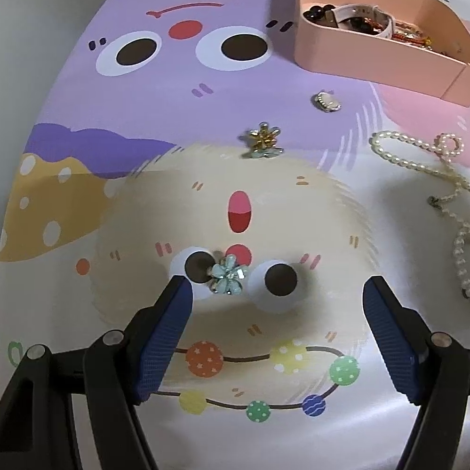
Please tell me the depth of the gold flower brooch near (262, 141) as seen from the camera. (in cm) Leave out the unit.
17.2
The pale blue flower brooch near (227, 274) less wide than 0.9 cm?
No
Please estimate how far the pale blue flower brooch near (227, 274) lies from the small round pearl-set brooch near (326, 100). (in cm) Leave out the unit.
13.8
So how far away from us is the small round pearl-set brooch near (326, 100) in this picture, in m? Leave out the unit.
0.199
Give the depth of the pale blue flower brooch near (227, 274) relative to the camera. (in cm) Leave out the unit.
15.4
